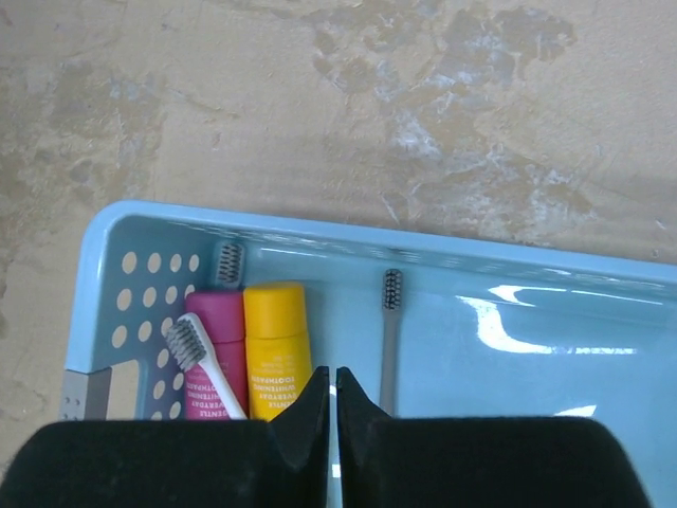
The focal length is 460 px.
Find which of the toothbrush at (196, 356) and the surface at (328, 158) lies farther from the camera. The surface at (328, 158)
Looking at this photo, what's the depth of the surface at (223, 454)? 34 millimeters
If I'm looking through this camera, how far away is the surface at (415, 90)? 231 millimeters
I want to know how far the surface at (374, 141) is from the camera. 234 millimeters
Give me the direct distance from the toothbrush at (196, 356) to the surface at (223, 454). 179 millimeters
Work out how far the surface at (365, 313) is from the camera's viewpoint. 229 millimeters
i need the depth for the surface at (550, 111) 220 millimeters
What's the depth of the surface at (584, 97) in this frame? 217 millimeters
